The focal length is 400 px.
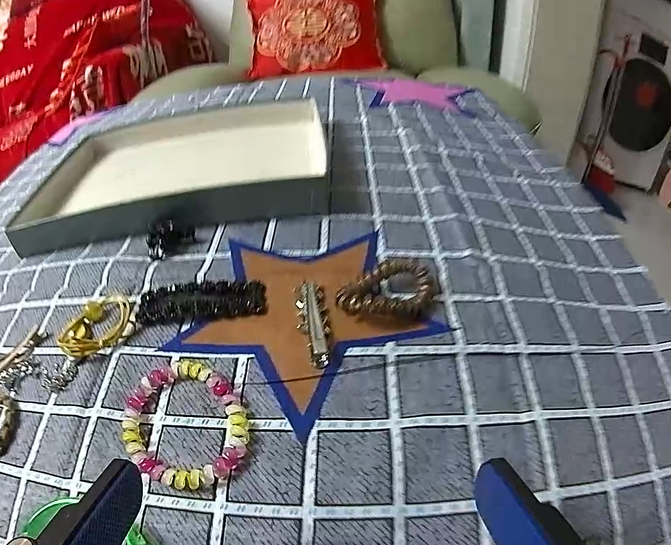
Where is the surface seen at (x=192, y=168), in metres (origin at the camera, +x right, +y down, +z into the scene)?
(-0.139, -0.108, 0.370)

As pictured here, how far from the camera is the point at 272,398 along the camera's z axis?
0.187 meters

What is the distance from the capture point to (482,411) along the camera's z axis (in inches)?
7.10

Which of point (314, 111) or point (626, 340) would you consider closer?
point (626, 340)

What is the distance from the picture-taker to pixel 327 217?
302 millimetres

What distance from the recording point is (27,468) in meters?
0.147

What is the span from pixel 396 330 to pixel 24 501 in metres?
0.231

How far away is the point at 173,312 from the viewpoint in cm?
22.4

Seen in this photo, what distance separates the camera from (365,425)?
177 mm

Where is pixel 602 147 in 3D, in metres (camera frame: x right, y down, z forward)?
(1.129, -0.595, 1.354)

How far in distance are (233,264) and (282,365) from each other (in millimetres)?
90

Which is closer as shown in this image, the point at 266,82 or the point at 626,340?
the point at 626,340

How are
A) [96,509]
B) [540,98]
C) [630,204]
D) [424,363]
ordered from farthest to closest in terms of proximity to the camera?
[630,204], [540,98], [424,363], [96,509]

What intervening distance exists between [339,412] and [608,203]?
1.759 m

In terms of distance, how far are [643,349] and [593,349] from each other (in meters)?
0.049

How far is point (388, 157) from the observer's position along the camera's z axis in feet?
1.253

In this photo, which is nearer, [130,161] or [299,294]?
[299,294]

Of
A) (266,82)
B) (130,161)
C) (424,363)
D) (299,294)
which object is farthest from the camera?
(266,82)

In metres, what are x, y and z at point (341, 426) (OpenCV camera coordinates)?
(0.003, 0.072, 0.176)

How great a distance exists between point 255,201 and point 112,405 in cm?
17.3

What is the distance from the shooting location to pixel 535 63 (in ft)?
3.483

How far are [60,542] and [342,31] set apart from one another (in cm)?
126.9

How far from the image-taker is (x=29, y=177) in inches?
17.03
